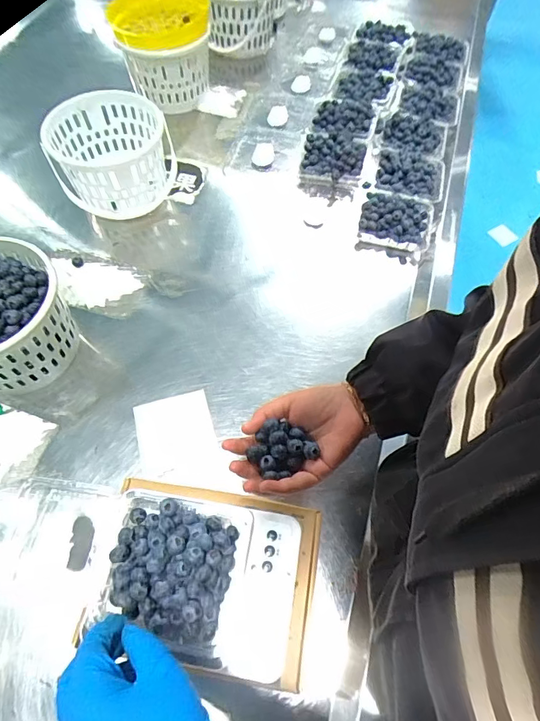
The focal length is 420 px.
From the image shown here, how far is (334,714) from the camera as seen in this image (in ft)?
1.332

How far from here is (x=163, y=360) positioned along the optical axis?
1.931 ft

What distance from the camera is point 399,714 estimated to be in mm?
267

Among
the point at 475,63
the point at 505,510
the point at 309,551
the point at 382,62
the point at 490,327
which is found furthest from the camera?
the point at 475,63

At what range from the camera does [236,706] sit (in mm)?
414

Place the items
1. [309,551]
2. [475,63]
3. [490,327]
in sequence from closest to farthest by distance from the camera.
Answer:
[490,327]
[309,551]
[475,63]

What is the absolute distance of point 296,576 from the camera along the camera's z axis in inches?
16.27

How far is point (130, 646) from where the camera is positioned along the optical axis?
28.1 cm

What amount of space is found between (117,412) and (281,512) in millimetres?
258

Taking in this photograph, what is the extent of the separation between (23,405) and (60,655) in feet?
0.969

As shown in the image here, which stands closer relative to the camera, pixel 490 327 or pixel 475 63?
pixel 490 327

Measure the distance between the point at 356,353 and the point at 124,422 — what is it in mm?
323

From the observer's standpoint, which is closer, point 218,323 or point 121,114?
point 218,323

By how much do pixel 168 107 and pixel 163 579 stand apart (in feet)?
3.256

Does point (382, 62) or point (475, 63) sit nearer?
point (382, 62)

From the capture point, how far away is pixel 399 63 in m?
0.889

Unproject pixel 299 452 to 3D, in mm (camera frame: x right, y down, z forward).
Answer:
(28, 86, 393)

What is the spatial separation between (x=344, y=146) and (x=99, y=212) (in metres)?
0.444

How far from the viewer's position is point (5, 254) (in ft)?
1.825

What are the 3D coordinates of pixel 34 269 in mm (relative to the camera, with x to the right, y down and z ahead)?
(-318, -122, 566)

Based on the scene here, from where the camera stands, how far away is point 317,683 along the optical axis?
1.388 feet

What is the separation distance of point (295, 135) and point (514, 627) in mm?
853

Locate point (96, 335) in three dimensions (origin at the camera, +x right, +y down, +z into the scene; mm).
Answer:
(-255, -37, 616)
